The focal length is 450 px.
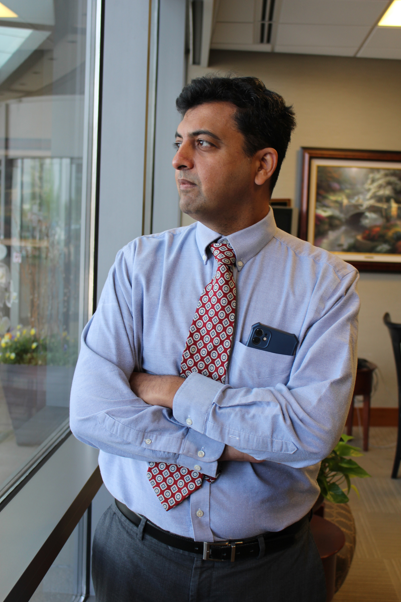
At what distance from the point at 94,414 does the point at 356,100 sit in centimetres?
418

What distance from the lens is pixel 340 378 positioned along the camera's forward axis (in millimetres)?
1030

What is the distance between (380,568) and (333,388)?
2.02 metres

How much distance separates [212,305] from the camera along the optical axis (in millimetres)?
1123

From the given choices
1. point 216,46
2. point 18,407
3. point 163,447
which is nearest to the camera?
point 163,447

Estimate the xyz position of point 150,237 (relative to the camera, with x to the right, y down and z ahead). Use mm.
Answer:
(-142, -182, 1275)

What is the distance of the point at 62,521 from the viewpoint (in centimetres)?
113

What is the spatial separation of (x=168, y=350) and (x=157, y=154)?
88.6 inches

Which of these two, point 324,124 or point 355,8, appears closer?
point 355,8

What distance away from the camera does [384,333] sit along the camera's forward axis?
4.37 meters

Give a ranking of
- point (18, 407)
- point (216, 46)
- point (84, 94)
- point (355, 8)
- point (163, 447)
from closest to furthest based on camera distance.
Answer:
point (163, 447), point (18, 407), point (84, 94), point (355, 8), point (216, 46)

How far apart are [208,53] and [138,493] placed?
3.67 metres

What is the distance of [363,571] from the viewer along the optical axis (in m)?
2.43

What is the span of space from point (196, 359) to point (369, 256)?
367 cm

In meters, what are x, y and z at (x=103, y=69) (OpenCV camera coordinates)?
(-0.37, -0.88, 1.71)

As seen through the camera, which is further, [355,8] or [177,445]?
[355,8]

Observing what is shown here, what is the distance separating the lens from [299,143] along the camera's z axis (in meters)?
4.24

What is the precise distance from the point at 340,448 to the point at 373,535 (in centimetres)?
117

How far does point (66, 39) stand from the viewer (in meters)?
1.43

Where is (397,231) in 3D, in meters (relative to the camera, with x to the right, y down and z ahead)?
(1.92, -0.67, 4.35)

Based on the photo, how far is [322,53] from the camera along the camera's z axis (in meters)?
3.98

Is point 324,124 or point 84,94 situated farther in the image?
point 324,124

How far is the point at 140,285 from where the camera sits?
118 cm
